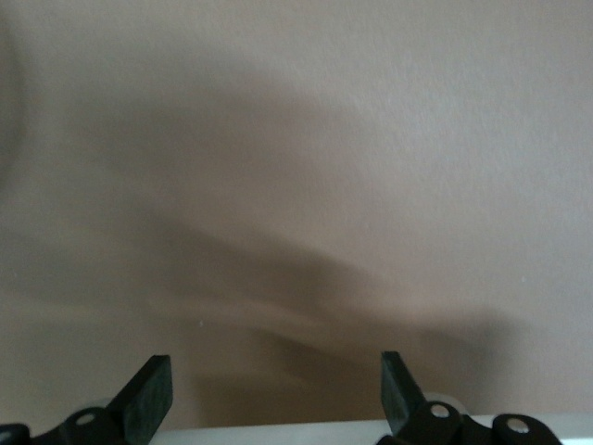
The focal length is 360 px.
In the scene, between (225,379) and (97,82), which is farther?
(225,379)

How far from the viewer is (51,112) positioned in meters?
0.167

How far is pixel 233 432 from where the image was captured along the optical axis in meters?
0.173

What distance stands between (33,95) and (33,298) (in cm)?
11.0

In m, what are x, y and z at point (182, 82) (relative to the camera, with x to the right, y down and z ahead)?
(-0.053, -0.065, 0.162)

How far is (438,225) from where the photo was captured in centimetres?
18.1

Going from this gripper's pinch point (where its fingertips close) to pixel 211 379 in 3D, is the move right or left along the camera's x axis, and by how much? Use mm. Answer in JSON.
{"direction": "left", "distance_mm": 42}

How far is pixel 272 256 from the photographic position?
0.188 metres

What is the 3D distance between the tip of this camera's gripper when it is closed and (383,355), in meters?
0.050

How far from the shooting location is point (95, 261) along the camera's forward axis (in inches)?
7.55

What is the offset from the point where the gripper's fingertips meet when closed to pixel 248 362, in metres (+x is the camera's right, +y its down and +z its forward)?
(-0.019, 0.017, 0.046)

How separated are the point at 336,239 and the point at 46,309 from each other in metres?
0.168

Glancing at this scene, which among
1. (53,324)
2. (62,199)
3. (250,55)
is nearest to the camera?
(250,55)

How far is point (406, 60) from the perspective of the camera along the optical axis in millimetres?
158

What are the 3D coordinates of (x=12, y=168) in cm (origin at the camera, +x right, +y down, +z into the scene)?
(-14.2, -2.9, 17.6)

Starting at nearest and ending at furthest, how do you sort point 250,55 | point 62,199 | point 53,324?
point 250,55, point 62,199, point 53,324

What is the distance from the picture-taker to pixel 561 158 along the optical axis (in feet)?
0.556

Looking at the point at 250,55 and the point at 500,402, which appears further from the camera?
the point at 500,402

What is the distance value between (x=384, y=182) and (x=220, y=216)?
0.272 ft

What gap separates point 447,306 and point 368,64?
0.432ft

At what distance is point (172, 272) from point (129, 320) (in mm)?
42

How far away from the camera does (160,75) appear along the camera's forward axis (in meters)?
0.161

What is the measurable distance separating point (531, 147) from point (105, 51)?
0.201 metres

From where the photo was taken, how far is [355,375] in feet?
0.694

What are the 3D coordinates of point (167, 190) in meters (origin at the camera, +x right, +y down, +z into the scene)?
(-0.066, -0.018, 0.178)

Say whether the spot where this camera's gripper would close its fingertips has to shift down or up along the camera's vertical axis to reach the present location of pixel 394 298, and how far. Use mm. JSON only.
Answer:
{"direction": "up", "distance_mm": 23}
